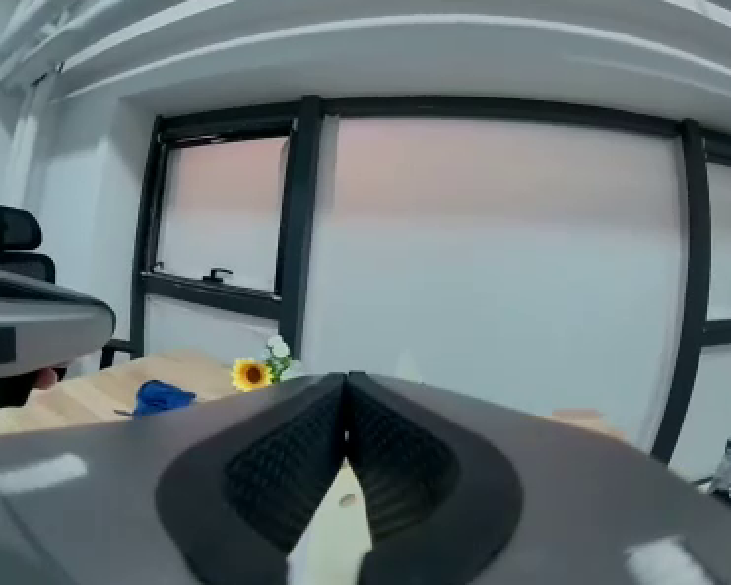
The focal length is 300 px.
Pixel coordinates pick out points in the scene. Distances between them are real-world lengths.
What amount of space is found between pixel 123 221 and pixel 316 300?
1.04 meters

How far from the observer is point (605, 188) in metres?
0.94

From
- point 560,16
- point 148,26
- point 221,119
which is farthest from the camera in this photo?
point 221,119

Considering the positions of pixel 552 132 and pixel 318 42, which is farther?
pixel 552 132

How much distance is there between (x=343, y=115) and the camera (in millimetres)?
1087

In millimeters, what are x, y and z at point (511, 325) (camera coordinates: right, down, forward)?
(546, 139, 1082)

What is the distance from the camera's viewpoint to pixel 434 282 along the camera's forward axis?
44.08 inches

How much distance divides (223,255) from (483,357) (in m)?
1.19

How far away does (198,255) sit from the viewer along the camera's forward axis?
1.31 meters

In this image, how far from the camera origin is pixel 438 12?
26.60 inches

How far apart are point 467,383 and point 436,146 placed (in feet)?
3.04

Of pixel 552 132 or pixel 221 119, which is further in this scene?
pixel 221 119

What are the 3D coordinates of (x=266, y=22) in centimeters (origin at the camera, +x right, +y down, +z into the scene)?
(-36.2, -97.5, 77.0)

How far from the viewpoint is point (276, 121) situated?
3.551ft

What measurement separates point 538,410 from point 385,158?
3.875ft

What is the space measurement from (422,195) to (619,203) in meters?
0.80

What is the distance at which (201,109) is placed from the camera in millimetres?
1125

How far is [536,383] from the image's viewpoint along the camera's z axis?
108.9 centimetres

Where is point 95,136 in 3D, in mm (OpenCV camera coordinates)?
(-1311, -684, 977)

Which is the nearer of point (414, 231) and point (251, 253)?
point (414, 231)

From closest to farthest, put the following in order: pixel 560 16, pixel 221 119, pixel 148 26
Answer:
pixel 560 16, pixel 148 26, pixel 221 119

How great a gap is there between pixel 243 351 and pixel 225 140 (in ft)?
3.21

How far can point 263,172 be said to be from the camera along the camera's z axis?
1.19 metres
